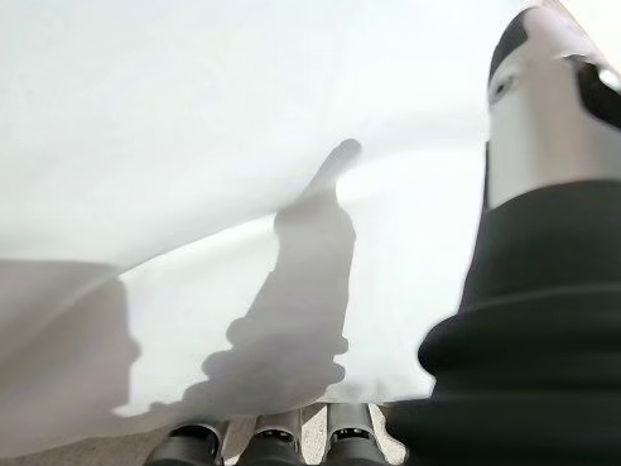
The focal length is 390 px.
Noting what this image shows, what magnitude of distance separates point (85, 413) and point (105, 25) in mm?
147

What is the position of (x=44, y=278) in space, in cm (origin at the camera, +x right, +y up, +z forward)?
(-8.9, -1.5, 13.2)

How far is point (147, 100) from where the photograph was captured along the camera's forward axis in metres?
0.17

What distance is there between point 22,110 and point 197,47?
0.253 ft

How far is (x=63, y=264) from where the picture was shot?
0.444 feet

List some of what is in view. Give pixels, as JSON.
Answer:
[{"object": "duvet", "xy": [164, 139]}]

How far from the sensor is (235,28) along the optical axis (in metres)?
0.20

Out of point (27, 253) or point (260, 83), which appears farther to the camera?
point (260, 83)

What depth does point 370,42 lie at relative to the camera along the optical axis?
250 millimetres

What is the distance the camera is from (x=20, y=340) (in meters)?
0.13

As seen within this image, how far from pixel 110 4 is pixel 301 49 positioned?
93mm

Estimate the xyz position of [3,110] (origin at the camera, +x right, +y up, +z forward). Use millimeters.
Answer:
(-106, 42, 140)

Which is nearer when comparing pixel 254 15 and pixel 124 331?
pixel 124 331

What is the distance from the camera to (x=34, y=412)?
127 mm

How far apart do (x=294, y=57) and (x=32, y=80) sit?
12.1cm

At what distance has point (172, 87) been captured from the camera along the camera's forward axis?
0.573 ft

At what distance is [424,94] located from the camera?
26.9 cm

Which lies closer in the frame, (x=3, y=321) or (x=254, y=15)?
(x=3, y=321)
